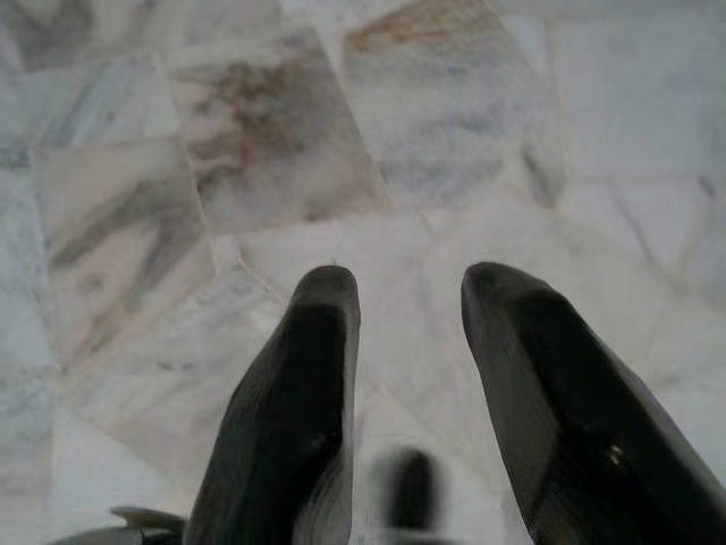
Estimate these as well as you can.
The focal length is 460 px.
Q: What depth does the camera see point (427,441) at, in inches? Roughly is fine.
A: 27 in
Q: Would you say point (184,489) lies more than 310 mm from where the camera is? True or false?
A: True
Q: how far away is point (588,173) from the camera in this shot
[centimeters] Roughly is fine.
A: 79 cm
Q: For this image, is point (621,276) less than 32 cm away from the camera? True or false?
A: False
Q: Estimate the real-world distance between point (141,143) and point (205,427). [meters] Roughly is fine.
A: 0.57 m
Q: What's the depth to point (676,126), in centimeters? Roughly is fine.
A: 82 cm
